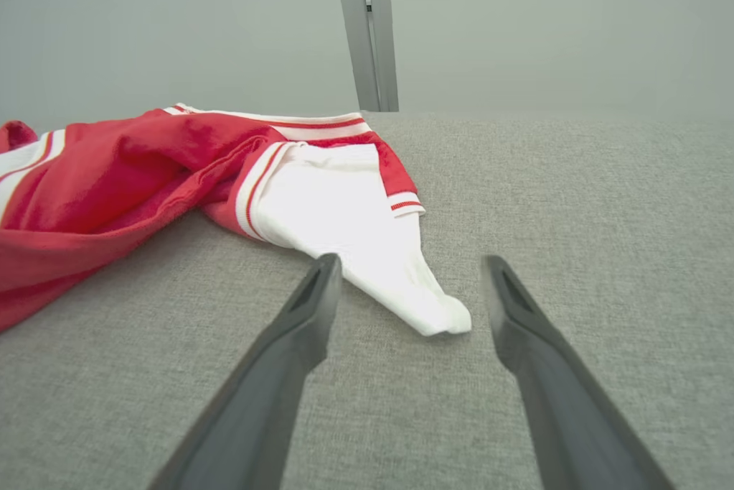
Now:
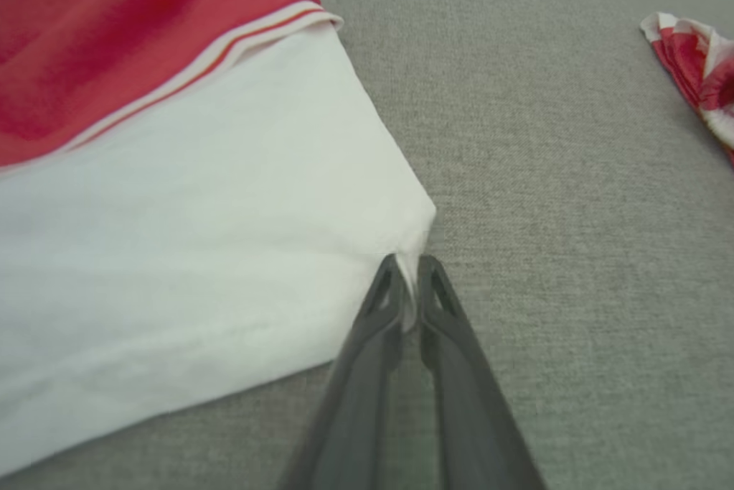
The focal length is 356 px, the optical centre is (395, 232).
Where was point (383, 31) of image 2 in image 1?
[563, 246]
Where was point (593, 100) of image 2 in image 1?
out of view
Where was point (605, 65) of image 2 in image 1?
out of view
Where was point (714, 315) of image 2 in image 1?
out of view
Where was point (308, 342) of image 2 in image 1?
out of view
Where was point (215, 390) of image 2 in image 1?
out of view
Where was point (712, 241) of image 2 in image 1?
out of view
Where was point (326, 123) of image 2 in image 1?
hidden
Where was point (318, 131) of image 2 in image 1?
hidden
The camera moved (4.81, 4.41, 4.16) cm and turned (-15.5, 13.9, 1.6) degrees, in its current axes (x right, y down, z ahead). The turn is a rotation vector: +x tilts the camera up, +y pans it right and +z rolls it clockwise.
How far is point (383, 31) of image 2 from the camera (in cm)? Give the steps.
Same point in image 1: (563, 246)
Lens distortion: small
With the camera's turn undone = (563, 246) rotated by (15.5, -13.9, -1.6) degrees = (468, 147)
Disparity in y = 147 − 31 = 116 px
Pixels from centre = 147 − 232 = -85 px
Depth = (focal length × move down − pixels from centre × move ahead) / disparity = (356 × 4.41 − (-85) × 4.16) / 116 = (1569.96 − (-353.6)) / 116 = 1923.56 / 116 = 16.6 cm
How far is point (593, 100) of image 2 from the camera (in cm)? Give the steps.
Same point in image 1: out of view, so can't triangulate
Depth ≈ 15.3 cm
